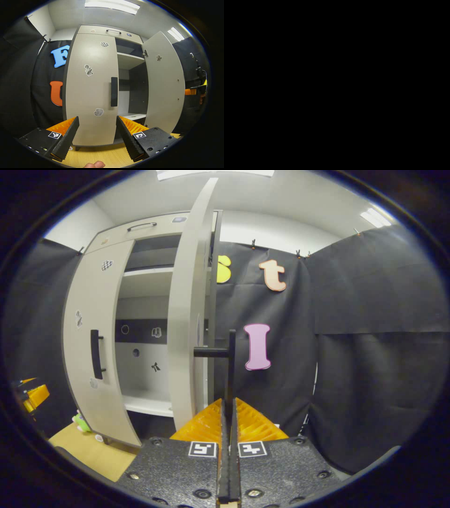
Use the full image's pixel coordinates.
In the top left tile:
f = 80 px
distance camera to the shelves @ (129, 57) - 41.8 cm
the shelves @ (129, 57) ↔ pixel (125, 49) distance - 19.4 cm
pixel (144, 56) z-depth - 46.4 cm
